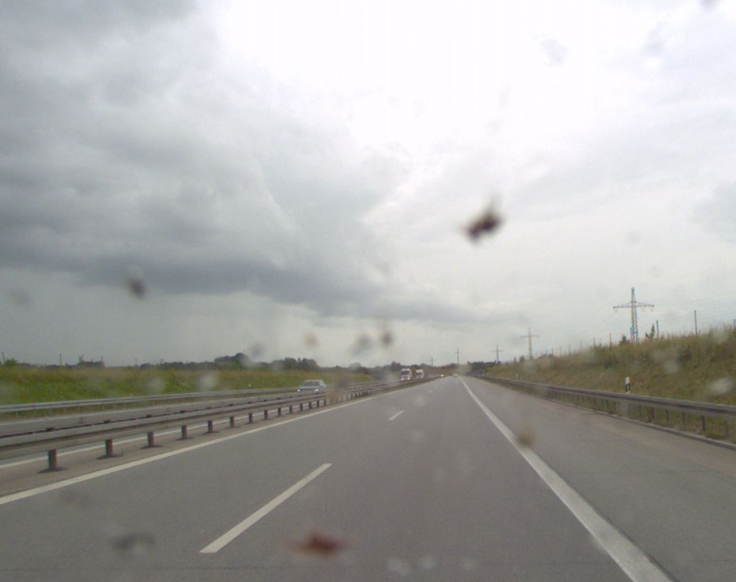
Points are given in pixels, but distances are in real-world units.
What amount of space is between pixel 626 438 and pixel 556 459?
4.08 metres

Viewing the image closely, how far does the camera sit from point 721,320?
944 inches

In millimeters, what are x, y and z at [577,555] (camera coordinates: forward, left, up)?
(5328, -1778, -2194)

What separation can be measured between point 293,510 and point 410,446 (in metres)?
6.69

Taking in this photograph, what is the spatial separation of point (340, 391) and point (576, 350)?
21356mm

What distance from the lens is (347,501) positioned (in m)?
8.06

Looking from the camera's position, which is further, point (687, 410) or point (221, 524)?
point (687, 410)

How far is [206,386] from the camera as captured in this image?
65.0 meters

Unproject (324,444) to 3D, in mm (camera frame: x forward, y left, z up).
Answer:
(15256, 894, -3460)

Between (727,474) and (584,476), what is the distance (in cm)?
209

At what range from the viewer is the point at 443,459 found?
465 inches

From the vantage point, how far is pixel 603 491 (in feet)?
26.6

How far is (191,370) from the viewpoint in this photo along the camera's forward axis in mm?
65423

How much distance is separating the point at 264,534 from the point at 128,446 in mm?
12085

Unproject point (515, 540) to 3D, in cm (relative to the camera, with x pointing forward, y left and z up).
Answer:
(585, -137, -224)

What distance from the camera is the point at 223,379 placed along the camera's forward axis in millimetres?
72435

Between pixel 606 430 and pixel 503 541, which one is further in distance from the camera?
pixel 606 430

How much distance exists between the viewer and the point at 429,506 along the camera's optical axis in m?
7.60

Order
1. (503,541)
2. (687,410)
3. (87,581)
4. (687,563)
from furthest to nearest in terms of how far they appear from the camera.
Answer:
1. (687,410)
2. (503,541)
3. (87,581)
4. (687,563)

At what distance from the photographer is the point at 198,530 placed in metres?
6.76

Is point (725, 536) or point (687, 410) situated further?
point (687, 410)

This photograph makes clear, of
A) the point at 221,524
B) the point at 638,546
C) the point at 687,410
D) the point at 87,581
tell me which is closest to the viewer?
the point at 87,581

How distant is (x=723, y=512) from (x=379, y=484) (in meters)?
4.48
